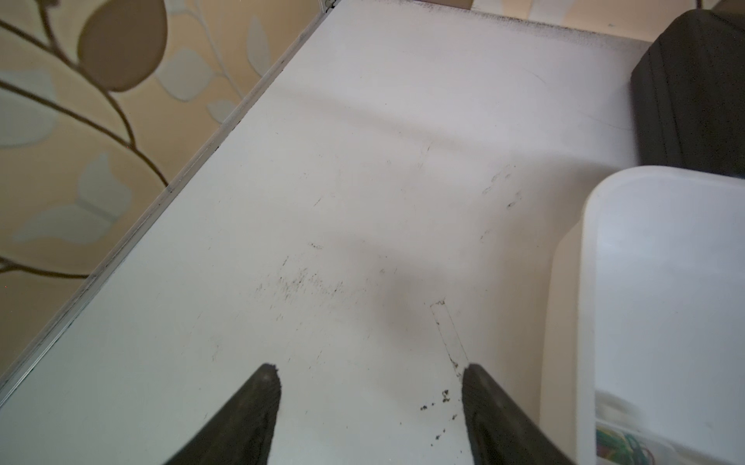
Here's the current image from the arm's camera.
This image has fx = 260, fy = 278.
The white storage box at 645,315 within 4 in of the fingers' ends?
no
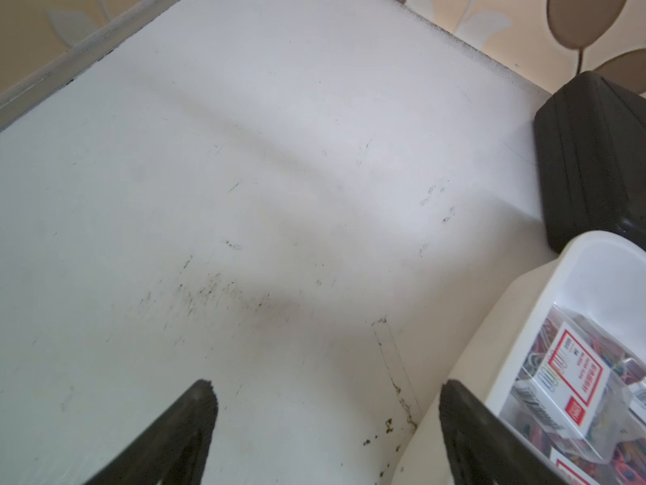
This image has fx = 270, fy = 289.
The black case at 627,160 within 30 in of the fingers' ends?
yes
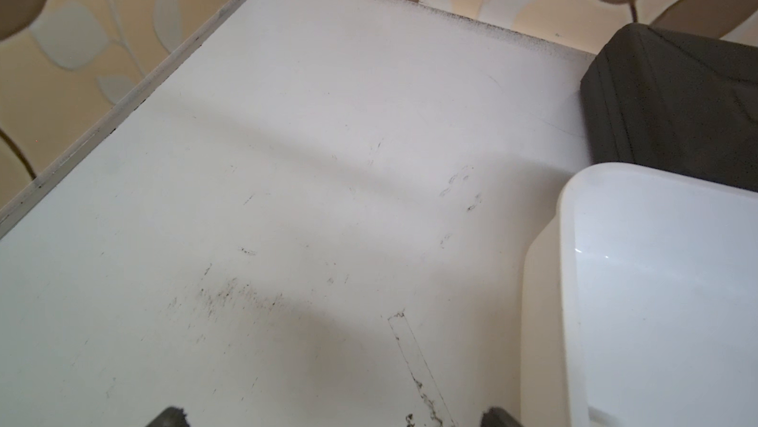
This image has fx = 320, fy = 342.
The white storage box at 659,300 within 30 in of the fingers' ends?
yes
